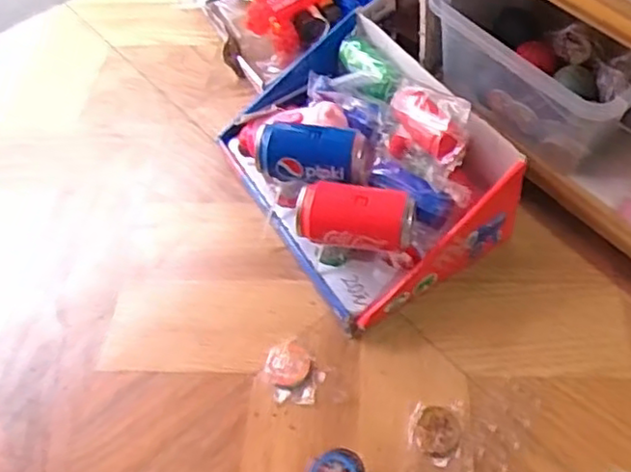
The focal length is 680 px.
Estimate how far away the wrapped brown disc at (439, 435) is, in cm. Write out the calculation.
Edges: (436, 405), (436, 459)
Actual size ≈ 5.5 cm
Size in pixels = 459 − 405 = 54 px
Distance = focal length × actual size ÷ size in pixels = 680 × 5.5 ÷ 54 = 69.3 cm
